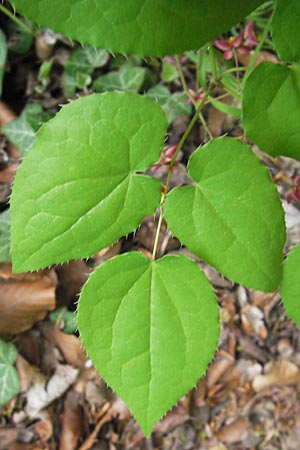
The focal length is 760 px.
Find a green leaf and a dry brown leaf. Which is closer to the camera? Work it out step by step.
Green leaf: at (149, 330), depth: about 27.4 cm
Dry brown leaf: at (49, 390), depth: about 43.7 cm
Compare the depths: 27.4 < 43.7
Answer: green leaf
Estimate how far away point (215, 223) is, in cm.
27.0
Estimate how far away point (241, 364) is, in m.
0.462
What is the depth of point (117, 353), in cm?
27.2
